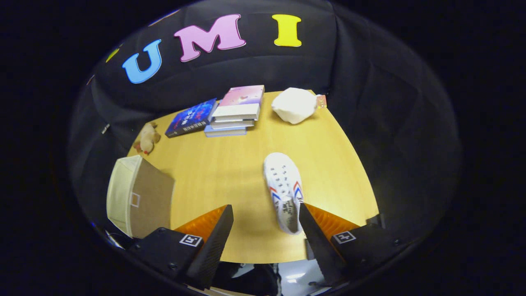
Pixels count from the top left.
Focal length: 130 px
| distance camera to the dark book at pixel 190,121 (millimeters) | 480 |
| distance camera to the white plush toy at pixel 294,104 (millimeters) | 414 |
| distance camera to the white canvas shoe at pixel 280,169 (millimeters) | 314 |
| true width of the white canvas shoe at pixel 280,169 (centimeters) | 6.7 |
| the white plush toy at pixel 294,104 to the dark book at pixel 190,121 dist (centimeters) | 41.2 |
